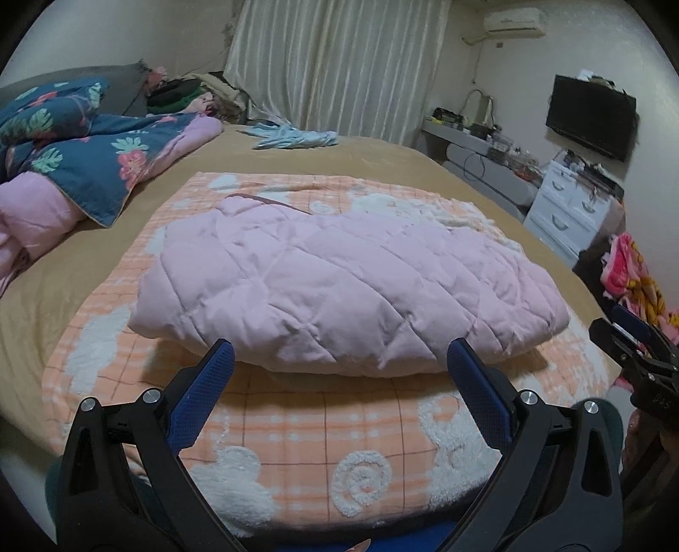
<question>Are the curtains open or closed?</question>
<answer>Closed</answer>
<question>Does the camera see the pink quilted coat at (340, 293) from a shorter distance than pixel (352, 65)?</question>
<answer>yes</answer>
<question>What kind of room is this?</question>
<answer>A bedroom</answer>
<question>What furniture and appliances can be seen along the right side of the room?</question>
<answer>An air conditioner, a television, a white chest of drawers and a cluttered desk</answer>
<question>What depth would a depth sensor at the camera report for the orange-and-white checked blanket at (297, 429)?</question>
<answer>about 0.224 m</answer>
